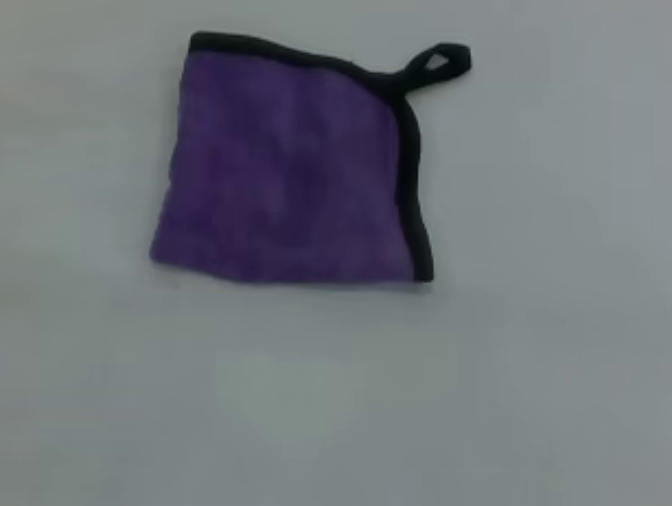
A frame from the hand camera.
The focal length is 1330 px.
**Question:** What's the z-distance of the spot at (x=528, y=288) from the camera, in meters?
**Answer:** 0.550 m or so.

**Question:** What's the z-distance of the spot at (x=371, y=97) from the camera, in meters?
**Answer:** 0.599 m or so.

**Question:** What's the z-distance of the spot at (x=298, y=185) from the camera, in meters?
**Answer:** 0.569 m or so.

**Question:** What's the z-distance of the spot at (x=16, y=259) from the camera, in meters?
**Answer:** 0.544 m or so.

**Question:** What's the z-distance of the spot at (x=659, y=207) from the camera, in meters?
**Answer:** 0.577 m or so.

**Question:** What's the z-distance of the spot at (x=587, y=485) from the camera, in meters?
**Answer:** 0.503 m or so.

